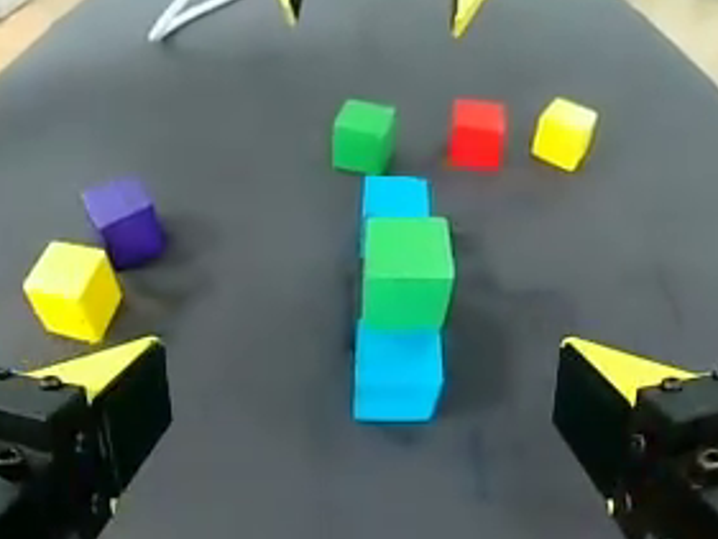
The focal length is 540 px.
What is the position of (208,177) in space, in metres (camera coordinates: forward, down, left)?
(0.302, -0.051, 0.088)

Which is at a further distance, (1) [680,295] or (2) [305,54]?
(2) [305,54]

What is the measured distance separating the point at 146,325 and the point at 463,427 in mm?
141

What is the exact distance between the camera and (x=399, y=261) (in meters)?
0.181

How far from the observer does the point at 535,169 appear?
318 mm

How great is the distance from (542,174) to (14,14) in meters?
3.290

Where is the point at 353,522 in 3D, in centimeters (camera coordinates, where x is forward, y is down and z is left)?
(17.6, 9.0, 0.2)

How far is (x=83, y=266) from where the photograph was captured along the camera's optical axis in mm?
209

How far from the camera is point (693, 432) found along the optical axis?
0.065 m

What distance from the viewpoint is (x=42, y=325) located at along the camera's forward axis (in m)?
0.222

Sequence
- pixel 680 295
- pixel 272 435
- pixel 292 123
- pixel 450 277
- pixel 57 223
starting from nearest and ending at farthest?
pixel 450 277, pixel 272 435, pixel 680 295, pixel 57 223, pixel 292 123

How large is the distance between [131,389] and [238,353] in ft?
0.444

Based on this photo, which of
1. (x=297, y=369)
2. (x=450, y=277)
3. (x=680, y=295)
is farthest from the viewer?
(x=680, y=295)

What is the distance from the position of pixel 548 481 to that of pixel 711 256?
0.570 feet

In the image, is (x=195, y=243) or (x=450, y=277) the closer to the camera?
(x=450, y=277)

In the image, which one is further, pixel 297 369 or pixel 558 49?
pixel 558 49

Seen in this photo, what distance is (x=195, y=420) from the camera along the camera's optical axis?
200 millimetres

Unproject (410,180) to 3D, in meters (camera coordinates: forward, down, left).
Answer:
(0.257, -0.043, -0.025)

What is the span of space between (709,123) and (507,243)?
252mm

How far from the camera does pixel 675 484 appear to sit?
0.210ft

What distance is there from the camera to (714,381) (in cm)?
7.4

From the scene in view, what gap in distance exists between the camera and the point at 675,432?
6.6cm

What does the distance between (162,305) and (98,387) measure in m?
0.166
